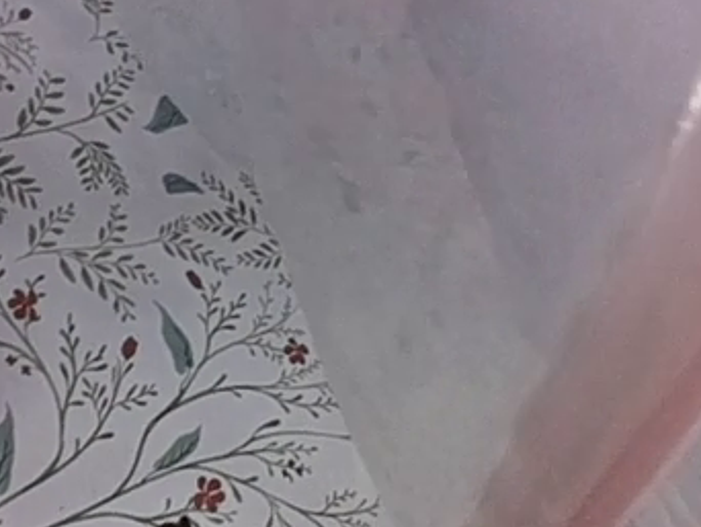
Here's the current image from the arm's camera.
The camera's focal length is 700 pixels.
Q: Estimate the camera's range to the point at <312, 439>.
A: Roughly 327mm
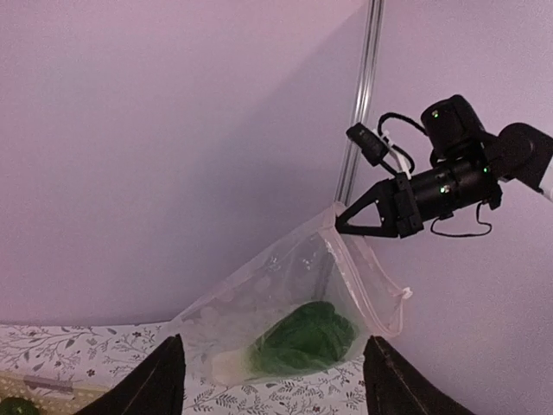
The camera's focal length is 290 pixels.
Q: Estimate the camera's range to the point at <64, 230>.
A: Roughly 467mm
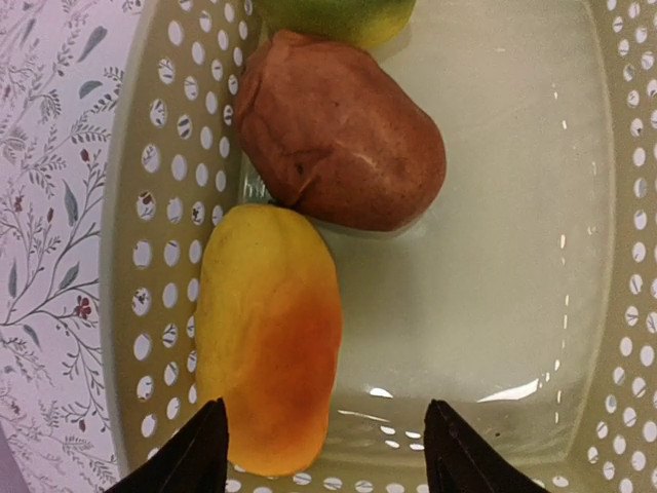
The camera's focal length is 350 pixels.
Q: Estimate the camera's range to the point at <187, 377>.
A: Roughly 124mm
